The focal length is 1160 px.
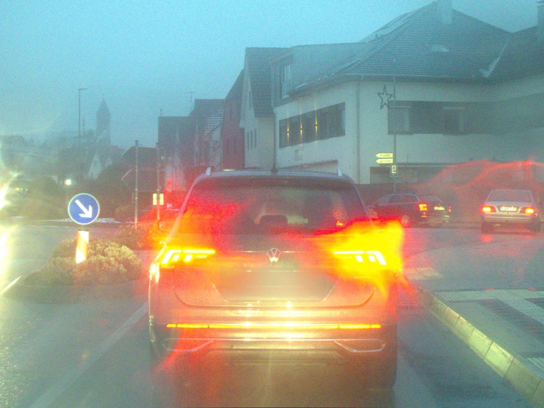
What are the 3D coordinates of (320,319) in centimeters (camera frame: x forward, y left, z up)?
(767, -32, -75)

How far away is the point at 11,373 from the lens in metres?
9.32

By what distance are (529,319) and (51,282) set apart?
702cm

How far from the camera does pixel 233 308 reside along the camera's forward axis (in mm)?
7705

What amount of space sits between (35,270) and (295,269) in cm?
925

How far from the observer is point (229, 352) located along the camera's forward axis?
7.64 m

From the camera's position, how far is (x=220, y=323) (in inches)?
303

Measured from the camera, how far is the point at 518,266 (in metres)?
19.8

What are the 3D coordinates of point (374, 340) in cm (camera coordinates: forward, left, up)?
(770, -68, -90)

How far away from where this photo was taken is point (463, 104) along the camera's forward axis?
6081cm

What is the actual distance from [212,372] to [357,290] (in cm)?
110

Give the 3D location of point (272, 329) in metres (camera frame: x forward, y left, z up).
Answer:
(7.64, 0.00, -0.82)

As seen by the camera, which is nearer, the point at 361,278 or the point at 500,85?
the point at 361,278

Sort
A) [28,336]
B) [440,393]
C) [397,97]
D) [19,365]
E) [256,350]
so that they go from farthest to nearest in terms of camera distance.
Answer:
[397,97] → [28,336] → [19,365] → [440,393] → [256,350]

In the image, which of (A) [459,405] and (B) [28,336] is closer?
(A) [459,405]

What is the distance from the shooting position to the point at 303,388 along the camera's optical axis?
25.3 ft

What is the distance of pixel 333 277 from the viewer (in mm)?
7728

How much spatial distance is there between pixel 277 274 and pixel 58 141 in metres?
8.90

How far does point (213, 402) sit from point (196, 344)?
1.28ft

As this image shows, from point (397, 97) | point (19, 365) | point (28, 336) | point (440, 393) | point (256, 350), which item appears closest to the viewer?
point (256, 350)

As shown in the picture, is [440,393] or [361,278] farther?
[440,393]

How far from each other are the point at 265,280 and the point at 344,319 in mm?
586

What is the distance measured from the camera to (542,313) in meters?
12.3
